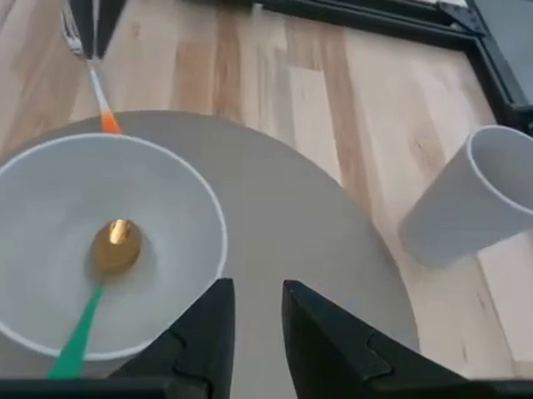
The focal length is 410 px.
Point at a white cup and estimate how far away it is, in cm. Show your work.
Position in the image: (478, 195)
Opposite edges: (461, 148), (499, 239)
Apparent size = sqrt((499 - 461)^2 + (239 - 148)^2) = 99 px
Real size: about 7.2 cm
Distance = focal length * real size / apparent size = 410 * 7.2 / 99 = 29.8 cm
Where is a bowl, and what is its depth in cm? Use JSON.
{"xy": [88, 180], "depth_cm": 29.0}
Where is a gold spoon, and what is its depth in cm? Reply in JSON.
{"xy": [115, 248], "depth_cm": 29.0}
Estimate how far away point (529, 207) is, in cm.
30.3
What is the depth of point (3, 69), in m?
0.38
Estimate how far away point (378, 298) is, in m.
0.33
